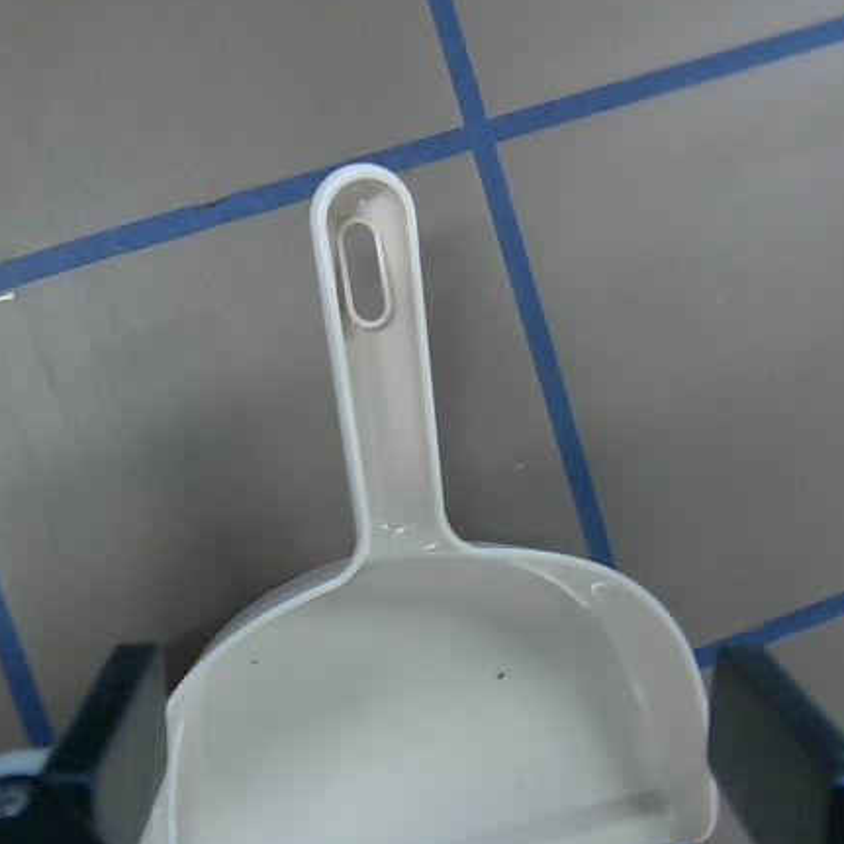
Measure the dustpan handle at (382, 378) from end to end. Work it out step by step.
Actual size ≈ 14.7 cm
Opposite edges: (356, 164), (404, 553)
Apparent size = √((404 − 356)² + (553 − 164)²) = 392 px
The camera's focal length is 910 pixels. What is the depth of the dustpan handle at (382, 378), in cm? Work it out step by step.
Distance = focal length × actual size ÷ apparent size = 910 × 14.7 ÷ 392 = 34.1 cm
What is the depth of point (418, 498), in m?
0.348
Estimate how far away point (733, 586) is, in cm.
36.9
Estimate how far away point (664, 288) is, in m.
0.362
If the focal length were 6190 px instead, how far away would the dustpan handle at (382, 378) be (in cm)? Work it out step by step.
Distance = focal length × actual size ÷ apparent size = 6190 × 14.7 ÷ 392 = 232.1 cm
